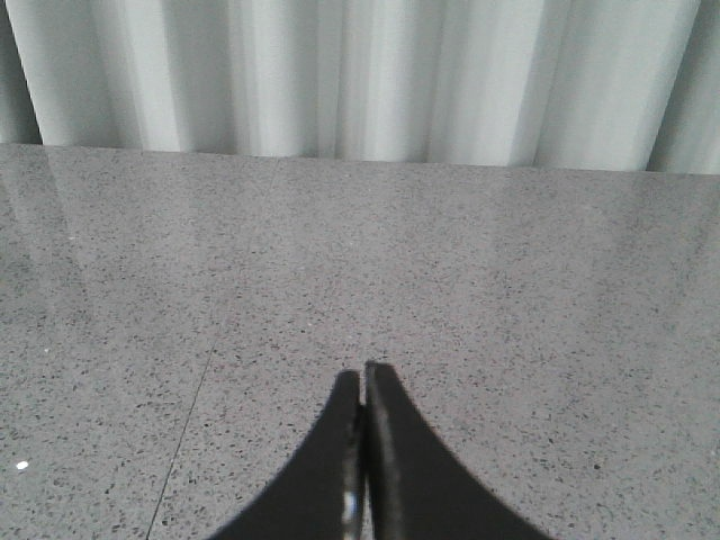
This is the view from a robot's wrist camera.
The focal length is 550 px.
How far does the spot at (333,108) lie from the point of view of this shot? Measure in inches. 26.5 in
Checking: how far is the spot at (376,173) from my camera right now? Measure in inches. 25.1 in
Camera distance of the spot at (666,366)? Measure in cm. 39.2 cm
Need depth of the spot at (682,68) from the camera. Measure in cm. 65.1 cm
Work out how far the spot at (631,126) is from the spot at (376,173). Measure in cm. 30.9 cm
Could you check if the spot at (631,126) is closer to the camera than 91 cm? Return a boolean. true
